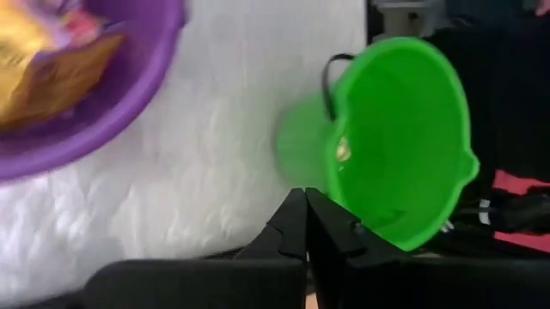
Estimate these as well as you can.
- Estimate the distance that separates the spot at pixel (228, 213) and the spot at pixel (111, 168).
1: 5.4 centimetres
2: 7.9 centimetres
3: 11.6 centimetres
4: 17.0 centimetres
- 3
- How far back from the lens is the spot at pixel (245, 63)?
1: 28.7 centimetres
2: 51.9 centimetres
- 1
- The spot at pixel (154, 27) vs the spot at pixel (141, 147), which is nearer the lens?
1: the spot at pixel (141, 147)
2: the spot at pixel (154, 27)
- 2
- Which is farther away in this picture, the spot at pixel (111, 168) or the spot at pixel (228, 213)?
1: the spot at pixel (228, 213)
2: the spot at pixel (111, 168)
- 1
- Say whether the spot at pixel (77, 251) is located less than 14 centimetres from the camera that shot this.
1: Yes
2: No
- 2
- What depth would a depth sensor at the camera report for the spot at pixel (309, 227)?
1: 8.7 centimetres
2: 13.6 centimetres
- 1
